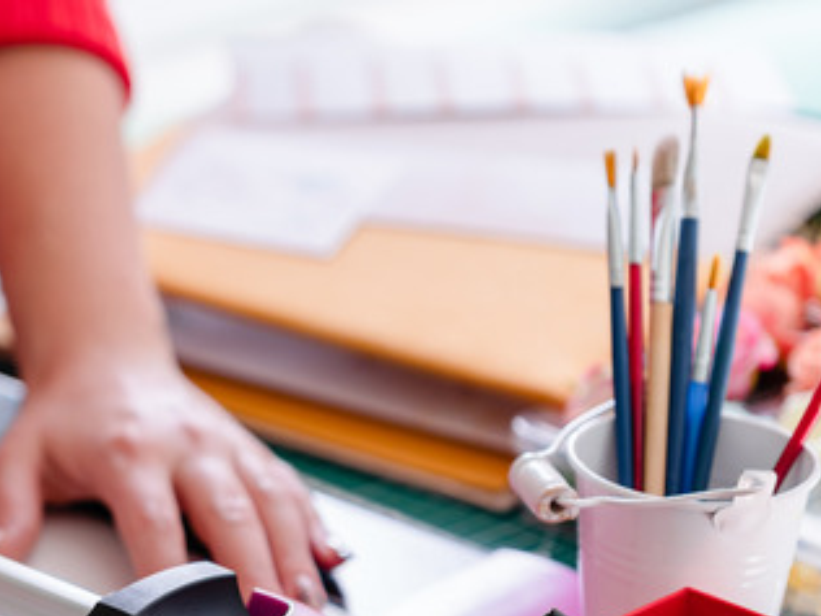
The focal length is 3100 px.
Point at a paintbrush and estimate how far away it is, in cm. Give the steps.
Location: (684, 295)
Opposite edges: (674, 492), (694, 76)
Size in the image = √((694 - 674)² + (492 - 76)²) = 416 px
Physical size ≈ 13.3 cm
Distance from the camera = focal length × physical size / size in the image = 3100 × 13.3 / 416 = 99.1 cm
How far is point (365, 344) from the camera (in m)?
1.253
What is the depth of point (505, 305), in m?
1.266
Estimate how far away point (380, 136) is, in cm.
146.7
